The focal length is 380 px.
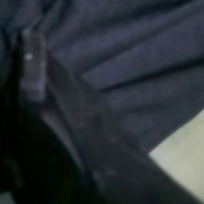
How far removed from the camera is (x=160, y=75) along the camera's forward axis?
15.4 cm

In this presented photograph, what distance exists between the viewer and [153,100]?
154 mm

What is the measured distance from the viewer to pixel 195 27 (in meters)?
0.153

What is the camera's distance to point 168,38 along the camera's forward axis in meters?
0.150

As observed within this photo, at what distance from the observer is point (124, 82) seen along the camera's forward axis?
0.148 metres

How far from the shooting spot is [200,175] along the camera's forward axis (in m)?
0.178

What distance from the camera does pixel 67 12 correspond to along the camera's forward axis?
0.459 feet

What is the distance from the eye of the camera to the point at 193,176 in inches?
6.98
